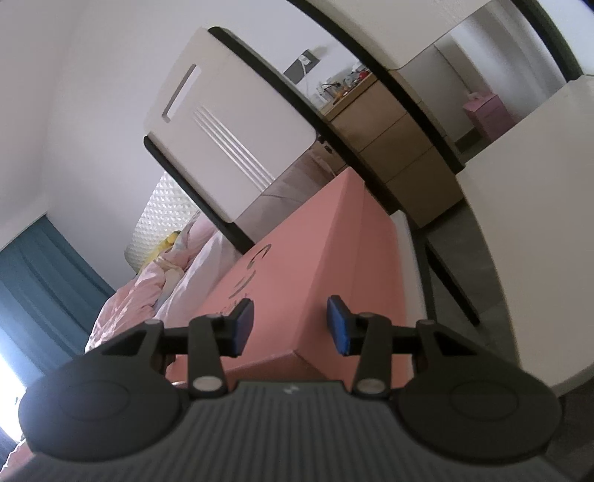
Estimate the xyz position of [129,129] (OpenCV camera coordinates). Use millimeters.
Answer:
(-1076, -743, 1525)

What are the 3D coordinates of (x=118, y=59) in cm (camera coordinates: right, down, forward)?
(-111.8, -118.4, 125.0)

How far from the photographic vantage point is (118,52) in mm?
1221

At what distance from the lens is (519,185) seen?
0.761 feet

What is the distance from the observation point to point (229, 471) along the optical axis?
3.2cm

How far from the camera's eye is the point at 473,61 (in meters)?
0.667

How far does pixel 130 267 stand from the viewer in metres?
2.332

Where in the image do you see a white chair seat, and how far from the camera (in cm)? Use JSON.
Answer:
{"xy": [405, 252], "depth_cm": 35.2}

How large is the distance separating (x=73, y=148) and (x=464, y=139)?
110.33 inches

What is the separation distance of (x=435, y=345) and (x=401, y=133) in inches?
34.92

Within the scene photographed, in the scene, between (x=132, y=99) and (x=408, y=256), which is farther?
(x=132, y=99)

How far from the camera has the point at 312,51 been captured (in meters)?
1.061

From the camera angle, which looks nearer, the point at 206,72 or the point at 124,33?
the point at 206,72

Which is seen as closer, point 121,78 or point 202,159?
point 202,159

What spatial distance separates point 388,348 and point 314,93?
1.328m

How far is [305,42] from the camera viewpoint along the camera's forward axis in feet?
3.420

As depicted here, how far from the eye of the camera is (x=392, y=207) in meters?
0.461

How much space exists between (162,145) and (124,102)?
53.18 inches
